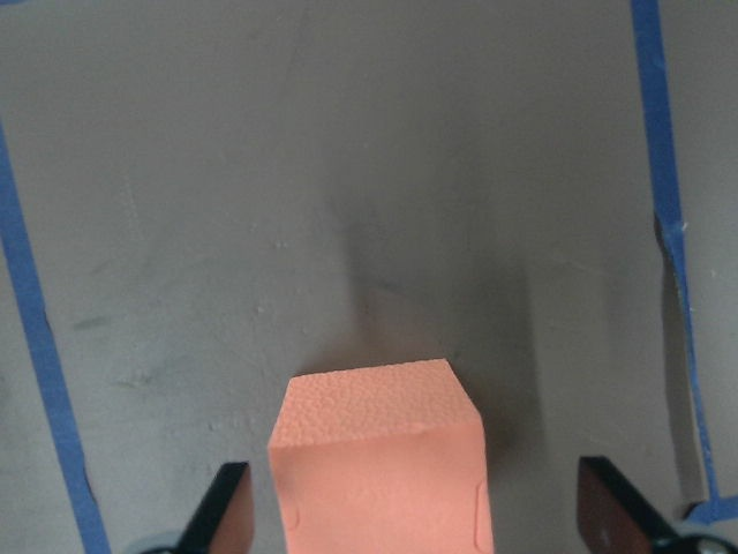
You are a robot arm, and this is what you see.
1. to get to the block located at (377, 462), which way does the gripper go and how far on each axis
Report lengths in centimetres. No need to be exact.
left by 1 cm, up by 1 cm, back by 1 cm
